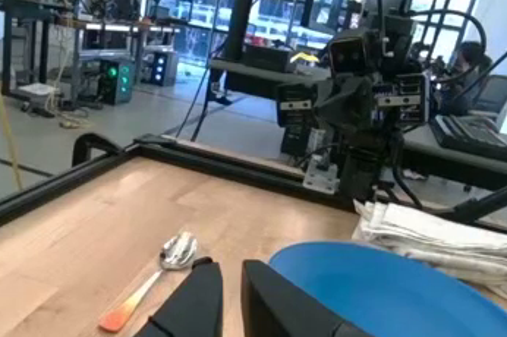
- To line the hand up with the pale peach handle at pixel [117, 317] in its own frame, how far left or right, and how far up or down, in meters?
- The gripper should go 0.07 meters to the left and 0.17 meters down.
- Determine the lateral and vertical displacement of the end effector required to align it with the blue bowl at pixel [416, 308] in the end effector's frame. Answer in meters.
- The sideways and vertical offset from the gripper's axis to the blue bowl at pixel [416, 308] is 0.21 meters to the right and 0.21 meters down.
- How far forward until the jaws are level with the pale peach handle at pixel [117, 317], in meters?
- About 0.24 meters along the axis.
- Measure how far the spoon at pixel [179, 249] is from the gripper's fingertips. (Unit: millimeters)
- About 387 millimeters straight-line.
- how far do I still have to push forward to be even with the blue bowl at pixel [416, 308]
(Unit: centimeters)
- About 31 centimeters.
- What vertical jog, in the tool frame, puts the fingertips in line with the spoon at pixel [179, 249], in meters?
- In the gripper frame, the vertical correction needed to align with the spoon at pixel [179, 249] is 0.16 meters down.
